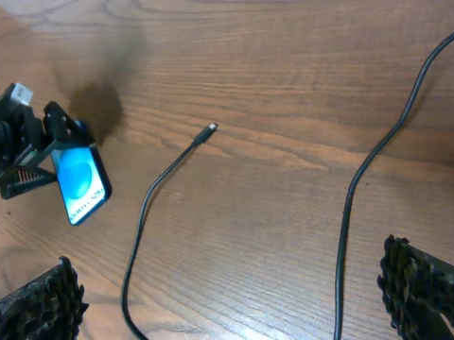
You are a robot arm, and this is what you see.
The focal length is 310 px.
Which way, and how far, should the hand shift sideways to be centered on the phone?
Left: 18.7 cm

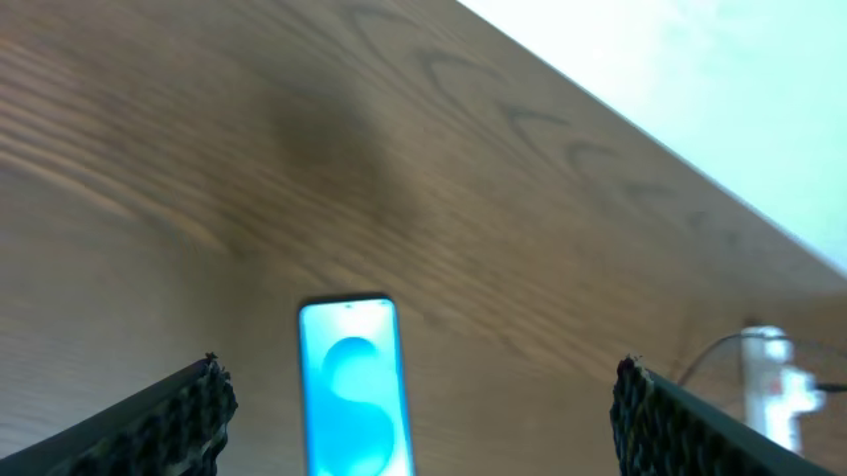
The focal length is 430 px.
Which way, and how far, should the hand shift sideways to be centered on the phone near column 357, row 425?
Left: 4.9 cm

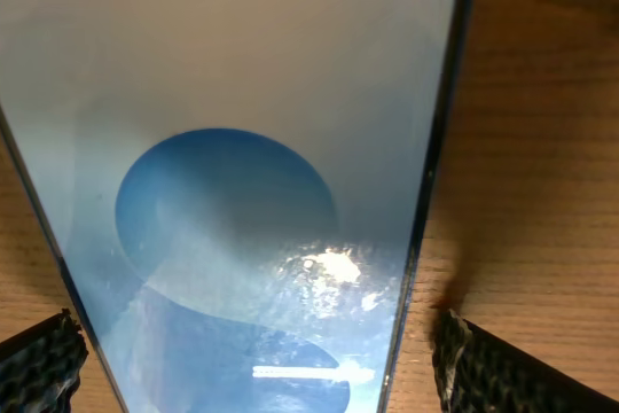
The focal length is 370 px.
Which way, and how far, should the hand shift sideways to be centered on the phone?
Left: 0.7 cm

